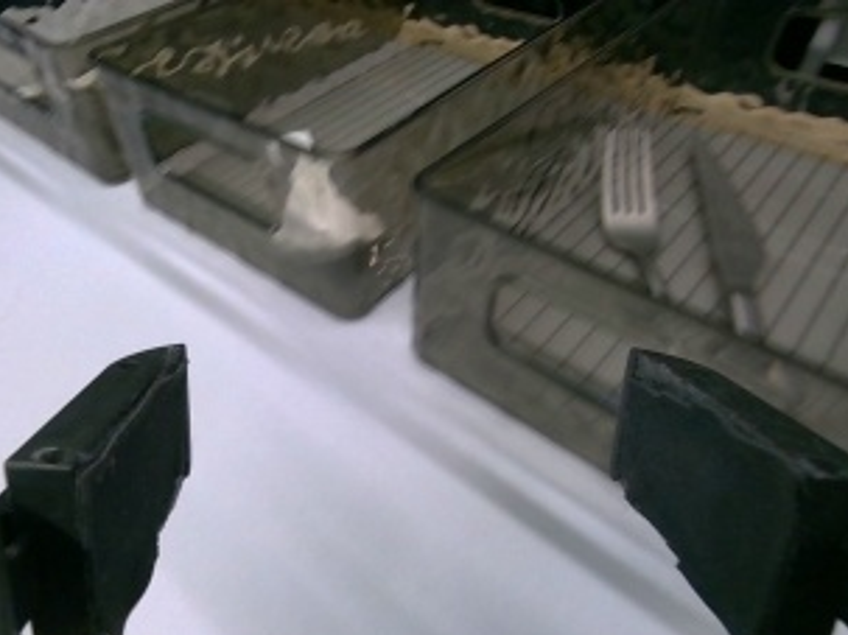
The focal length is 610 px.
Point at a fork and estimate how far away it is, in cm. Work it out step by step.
Position in the image: (628, 191)
Edge pixels: (601, 216), (657, 211)
Apparent size = √((657 − 601)² + (216 − 211)²) = 56 px
True size ≈ 2.6 cm
Distance = focal length × true size / apparent size = 610 × 2.6 / 56 = 28.3 cm
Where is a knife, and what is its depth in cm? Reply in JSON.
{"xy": [731, 239], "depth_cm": 26.9}
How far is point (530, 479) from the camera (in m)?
0.20
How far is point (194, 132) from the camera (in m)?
0.24
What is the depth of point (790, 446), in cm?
6.7
